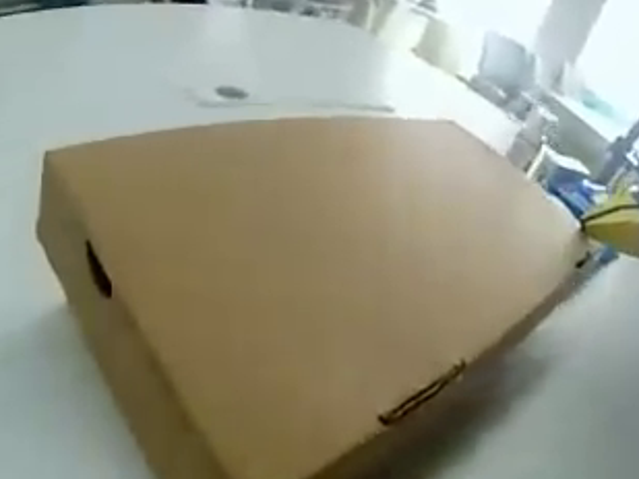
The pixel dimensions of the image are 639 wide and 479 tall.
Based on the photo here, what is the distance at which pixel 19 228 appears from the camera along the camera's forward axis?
23.3cm

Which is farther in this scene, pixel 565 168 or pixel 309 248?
pixel 565 168

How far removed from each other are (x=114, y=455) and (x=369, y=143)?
0.19 metres

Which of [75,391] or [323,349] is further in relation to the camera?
[75,391]

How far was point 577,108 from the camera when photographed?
2327 millimetres

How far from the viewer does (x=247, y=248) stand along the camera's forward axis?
0.13 m

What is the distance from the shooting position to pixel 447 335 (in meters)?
0.14

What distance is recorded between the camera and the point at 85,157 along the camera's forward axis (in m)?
0.14

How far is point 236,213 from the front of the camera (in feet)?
0.47

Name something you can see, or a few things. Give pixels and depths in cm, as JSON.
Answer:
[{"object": "brown cardboard shoe box", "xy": [307, 283], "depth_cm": 13.1}]

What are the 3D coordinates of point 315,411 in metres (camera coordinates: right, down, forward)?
(0.000, 0.041, 0.099)

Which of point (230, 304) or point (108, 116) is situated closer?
point (230, 304)

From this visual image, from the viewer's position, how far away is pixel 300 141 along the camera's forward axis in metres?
0.20

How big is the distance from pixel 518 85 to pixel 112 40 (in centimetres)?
291.9

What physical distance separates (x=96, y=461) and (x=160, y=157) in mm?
127

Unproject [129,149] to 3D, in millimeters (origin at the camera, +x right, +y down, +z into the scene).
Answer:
(-71, -37, 155)

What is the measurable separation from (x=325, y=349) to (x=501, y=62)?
311.9 cm

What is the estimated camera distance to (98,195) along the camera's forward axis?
0.431 feet
